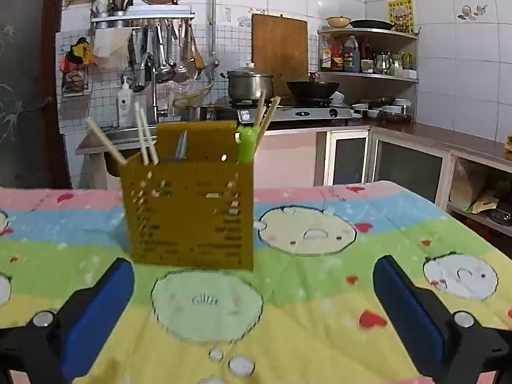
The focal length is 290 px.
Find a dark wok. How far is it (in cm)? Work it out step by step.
Pixel: (304, 89)
Edge pixels: (289, 89), (336, 90)
Size in pixels = √((336 - 289)² + (90 - 89)²) = 47 px
Real size ≈ 27.5 cm
Depth = focal length × real size / size in pixels = 290 × 27.5 / 47 = 169.7 cm
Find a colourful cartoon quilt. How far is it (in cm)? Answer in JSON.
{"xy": [278, 369], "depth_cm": 19.4}
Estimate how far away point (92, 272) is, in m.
0.30
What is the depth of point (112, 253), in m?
0.35
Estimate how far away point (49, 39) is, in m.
1.24
